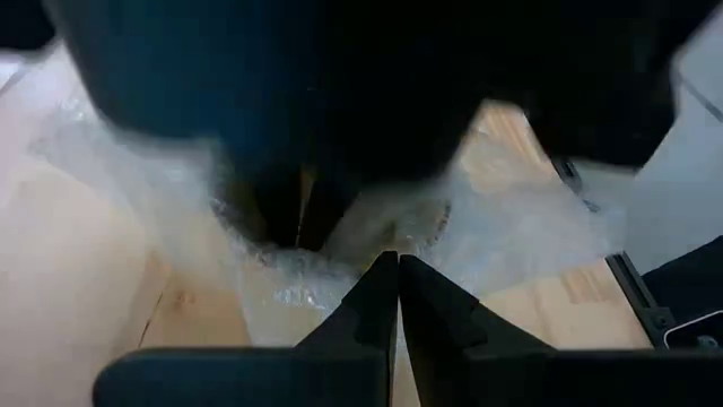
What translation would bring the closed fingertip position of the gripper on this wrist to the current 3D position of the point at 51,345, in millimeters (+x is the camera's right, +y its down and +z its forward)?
(-168, 50, 72)

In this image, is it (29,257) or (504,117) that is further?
(504,117)

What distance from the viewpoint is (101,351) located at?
18.4 cm

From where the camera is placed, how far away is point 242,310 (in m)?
0.21

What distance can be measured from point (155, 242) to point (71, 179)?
3.22 inches

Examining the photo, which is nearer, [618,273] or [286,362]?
[286,362]

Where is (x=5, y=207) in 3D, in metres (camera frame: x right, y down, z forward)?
(-0.222, 0.000, 0.224)

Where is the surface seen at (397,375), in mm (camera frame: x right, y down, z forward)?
(18, 92, 198)

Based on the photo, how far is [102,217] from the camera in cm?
23.0

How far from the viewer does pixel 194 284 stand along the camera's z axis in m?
0.21

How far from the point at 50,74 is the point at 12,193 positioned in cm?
13.5

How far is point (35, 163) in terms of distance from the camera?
0.812ft

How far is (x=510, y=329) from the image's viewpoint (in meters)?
0.06

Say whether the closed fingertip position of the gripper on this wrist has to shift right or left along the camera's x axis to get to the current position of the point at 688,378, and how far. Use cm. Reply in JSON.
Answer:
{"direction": "right", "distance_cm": 2.1}

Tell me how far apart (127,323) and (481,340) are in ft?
0.67

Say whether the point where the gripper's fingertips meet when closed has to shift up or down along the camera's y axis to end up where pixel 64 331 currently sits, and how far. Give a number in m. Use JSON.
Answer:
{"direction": "down", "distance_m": 0.045}

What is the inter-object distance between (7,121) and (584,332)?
42.7cm

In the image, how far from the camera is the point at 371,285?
0.08 meters

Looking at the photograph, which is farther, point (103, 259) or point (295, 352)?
point (103, 259)

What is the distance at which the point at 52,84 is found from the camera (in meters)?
0.30

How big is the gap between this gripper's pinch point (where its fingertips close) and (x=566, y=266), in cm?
19.9

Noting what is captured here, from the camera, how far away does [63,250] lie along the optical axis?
0.21m

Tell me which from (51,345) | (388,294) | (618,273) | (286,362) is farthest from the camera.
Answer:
(618,273)

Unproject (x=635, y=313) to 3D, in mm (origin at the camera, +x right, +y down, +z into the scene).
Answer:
(179, 70, 239)

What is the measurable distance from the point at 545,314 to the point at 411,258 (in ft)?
0.58

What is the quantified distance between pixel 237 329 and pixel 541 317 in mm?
185

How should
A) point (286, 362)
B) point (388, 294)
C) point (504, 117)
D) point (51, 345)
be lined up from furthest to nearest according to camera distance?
point (504, 117)
point (51, 345)
point (388, 294)
point (286, 362)
